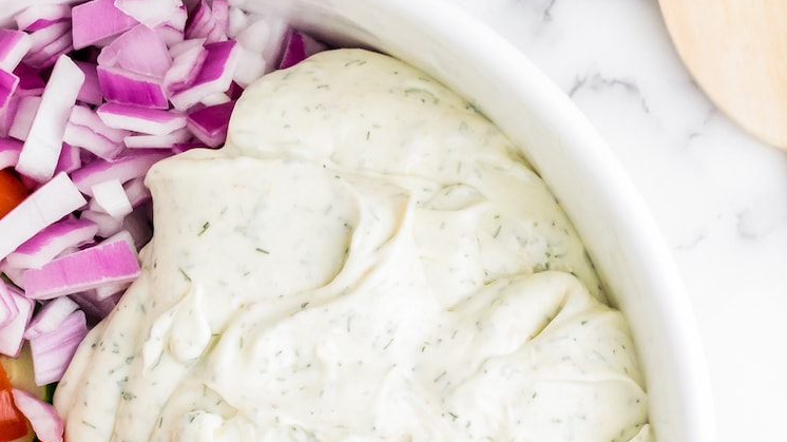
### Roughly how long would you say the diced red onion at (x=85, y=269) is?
1.0 in.

